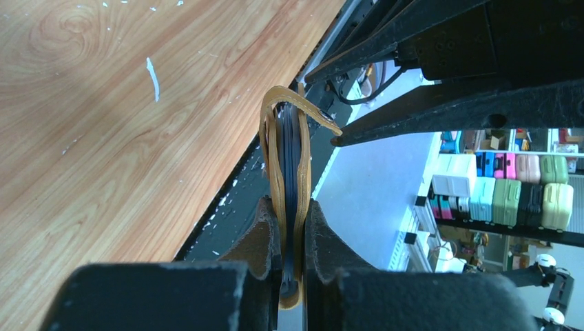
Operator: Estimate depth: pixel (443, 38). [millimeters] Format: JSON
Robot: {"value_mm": 159}
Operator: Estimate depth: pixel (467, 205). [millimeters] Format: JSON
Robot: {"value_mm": 3856}
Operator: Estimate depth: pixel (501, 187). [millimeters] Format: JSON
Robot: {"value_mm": 3703}
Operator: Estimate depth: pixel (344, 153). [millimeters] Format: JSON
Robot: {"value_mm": 470}
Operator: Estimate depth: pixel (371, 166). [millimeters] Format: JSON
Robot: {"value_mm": 551}
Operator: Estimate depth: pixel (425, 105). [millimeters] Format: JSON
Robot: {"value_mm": 152}
